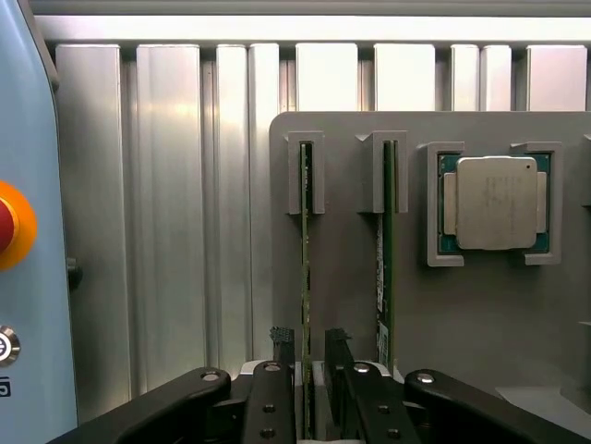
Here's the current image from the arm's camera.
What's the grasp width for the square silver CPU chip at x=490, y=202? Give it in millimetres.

39 millimetres

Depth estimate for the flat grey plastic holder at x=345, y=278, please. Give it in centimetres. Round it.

18 centimetres

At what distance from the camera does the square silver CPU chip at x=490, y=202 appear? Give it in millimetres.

167 millimetres

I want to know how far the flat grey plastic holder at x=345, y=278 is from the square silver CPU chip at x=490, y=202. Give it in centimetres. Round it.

8 centimetres

